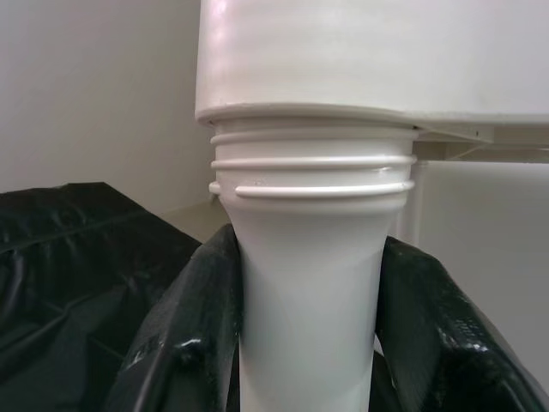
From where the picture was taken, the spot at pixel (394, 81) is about 0.062 metres away.
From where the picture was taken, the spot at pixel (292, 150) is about 0.064 metres away.
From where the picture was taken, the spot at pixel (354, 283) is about 0.075 metres away.
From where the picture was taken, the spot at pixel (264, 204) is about 0.067 metres away.
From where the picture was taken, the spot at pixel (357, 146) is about 0.064 metres away.
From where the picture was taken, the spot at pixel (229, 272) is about 0.076 metres away.
